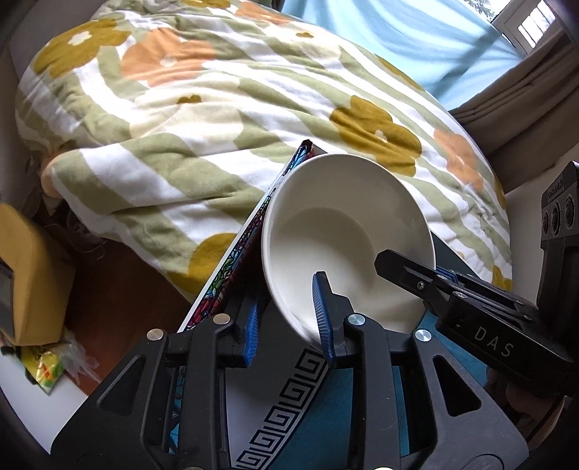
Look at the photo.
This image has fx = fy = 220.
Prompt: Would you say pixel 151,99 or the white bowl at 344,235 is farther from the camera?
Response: pixel 151,99

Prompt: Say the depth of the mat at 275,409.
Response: 0.109 m

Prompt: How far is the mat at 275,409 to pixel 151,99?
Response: 0.548 m

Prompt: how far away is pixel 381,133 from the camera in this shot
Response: 0.513 m

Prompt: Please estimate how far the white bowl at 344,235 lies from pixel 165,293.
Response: 0.818 m

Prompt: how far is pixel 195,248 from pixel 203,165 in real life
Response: 0.131 m

